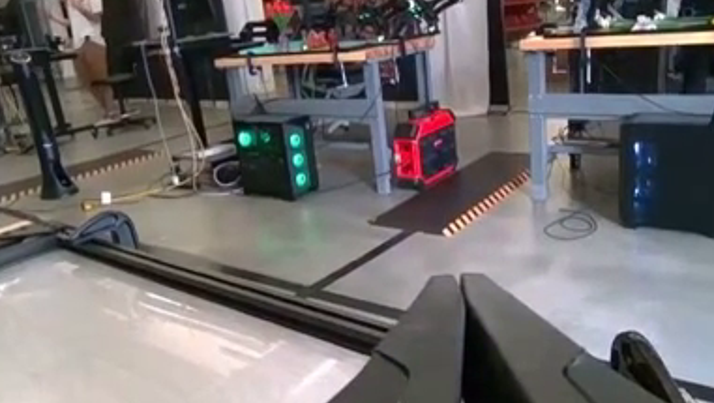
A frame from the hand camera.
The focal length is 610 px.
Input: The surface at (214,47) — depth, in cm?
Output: ~436.2 cm.
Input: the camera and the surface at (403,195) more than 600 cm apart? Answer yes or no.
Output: No.
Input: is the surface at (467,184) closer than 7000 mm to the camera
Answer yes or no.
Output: Yes.
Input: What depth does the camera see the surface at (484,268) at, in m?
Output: ~2.530 m.
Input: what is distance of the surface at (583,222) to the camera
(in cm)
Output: ~286.5 cm.
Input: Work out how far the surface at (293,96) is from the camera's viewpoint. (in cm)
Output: ~394.0 cm.
